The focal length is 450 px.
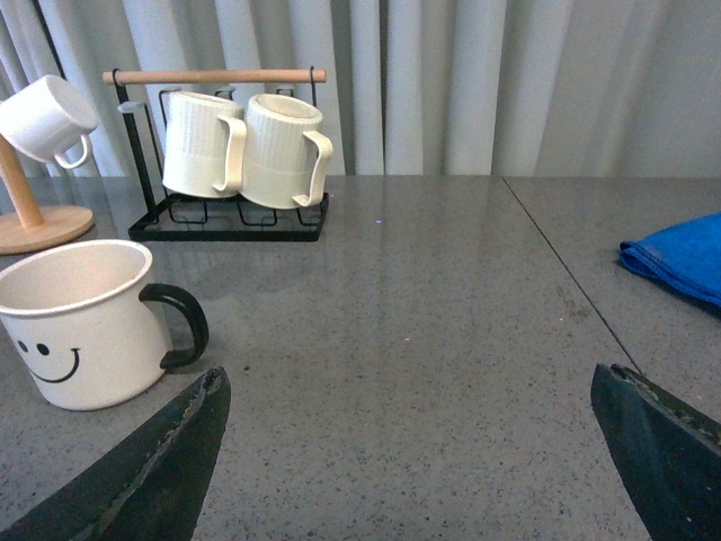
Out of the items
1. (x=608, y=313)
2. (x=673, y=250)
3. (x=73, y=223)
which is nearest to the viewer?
(x=608, y=313)

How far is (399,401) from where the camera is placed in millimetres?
305

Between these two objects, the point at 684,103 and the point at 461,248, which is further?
the point at 684,103

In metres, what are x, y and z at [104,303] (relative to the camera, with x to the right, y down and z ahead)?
(-0.152, 0.016, 0.263)

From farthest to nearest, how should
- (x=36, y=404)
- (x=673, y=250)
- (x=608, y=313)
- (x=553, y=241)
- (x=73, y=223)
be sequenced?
(x=73, y=223) → (x=553, y=241) → (x=673, y=250) → (x=608, y=313) → (x=36, y=404)

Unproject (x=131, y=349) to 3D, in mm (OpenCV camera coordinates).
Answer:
(-149, 48, 288)

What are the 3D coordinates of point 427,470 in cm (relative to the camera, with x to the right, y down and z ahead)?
(3.8, 11.3, 25.9)

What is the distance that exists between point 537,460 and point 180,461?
243mm

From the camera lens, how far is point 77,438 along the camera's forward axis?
0.917 ft

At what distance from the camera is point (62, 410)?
0.300m

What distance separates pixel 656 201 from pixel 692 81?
21.3 cm

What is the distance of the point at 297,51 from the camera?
2.187ft

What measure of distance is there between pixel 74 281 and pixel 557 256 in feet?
1.489

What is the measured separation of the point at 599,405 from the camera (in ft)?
0.317

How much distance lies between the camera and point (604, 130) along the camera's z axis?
722 millimetres

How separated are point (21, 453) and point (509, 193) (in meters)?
0.617

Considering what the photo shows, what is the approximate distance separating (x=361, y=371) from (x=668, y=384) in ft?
0.720

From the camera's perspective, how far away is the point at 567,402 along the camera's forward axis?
302mm

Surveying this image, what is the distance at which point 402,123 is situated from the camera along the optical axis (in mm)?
704

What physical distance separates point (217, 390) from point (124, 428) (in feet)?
0.788

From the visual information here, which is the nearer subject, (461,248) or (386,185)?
(461,248)

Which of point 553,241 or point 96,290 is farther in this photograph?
point 553,241

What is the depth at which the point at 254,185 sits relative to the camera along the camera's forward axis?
0.467m
